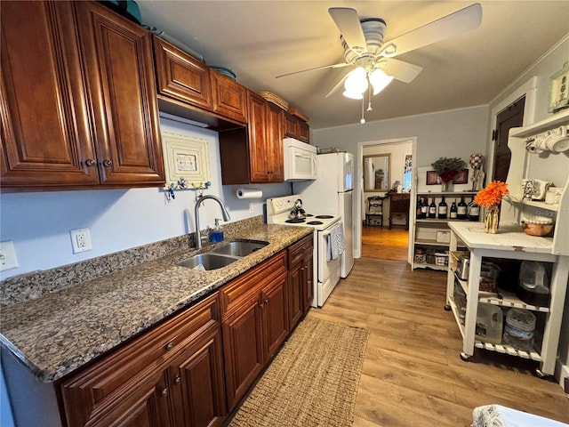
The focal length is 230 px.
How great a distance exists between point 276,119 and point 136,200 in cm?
149

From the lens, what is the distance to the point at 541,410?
4.34 ft

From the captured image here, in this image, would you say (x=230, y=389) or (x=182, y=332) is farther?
(x=230, y=389)

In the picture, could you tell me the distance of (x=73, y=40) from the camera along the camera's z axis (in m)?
0.87

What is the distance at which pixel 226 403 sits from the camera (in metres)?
1.25

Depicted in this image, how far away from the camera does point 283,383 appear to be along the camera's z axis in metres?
1.57

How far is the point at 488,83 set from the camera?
7.37 ft

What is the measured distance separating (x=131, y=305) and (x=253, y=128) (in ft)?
5.17

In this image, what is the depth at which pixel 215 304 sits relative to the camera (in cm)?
114

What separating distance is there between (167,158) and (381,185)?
19.8 ft

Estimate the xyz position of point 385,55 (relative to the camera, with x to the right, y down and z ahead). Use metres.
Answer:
(0.62, -0.97, 1.38)

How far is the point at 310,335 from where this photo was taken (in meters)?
2.04

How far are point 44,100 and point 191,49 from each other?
1.04m

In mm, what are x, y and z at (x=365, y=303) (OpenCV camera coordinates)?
(918, 1018, 2541)

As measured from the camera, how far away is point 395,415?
1.34 m

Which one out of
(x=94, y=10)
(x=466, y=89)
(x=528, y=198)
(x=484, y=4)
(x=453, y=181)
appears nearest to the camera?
(x=94, y=10)

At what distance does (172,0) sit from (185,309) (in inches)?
58.1

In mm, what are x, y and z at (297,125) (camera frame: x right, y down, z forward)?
(157, -1068, 2746)

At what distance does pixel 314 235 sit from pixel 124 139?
1.80m

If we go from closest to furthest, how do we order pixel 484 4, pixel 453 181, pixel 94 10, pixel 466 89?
pixel 94 10 → pixel 484 4 → pixel 466 89 → pixel 453 181

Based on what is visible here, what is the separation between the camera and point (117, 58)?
1.01 m

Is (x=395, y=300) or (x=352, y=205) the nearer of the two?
(x=395, y=300)
